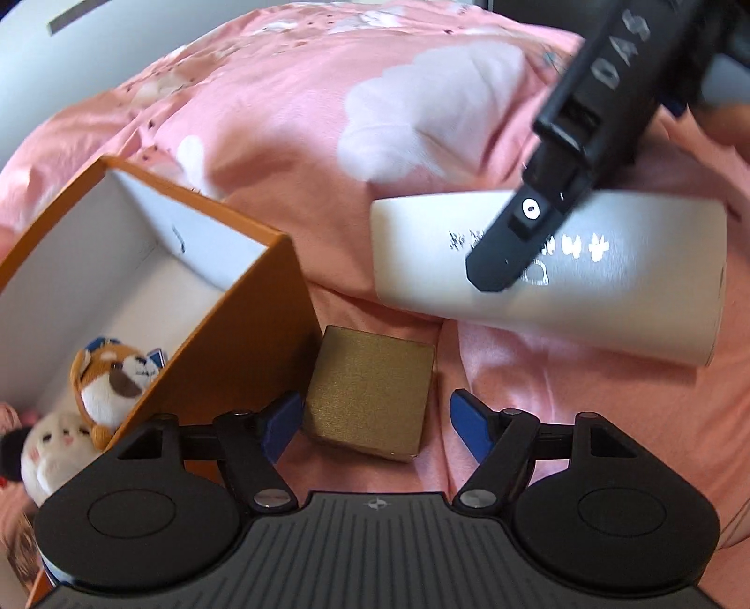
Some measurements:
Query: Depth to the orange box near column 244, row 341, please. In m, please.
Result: 0.134 meters from the camera.
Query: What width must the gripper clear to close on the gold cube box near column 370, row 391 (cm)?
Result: I'd put it at 5.6 centimeters.
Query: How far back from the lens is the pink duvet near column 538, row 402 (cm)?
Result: Looks like 15.0 centimeters.
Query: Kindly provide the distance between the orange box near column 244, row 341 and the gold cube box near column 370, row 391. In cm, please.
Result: I get 6.1 centimeters.
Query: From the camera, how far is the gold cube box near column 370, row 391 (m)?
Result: I'd say 0.159 meters.
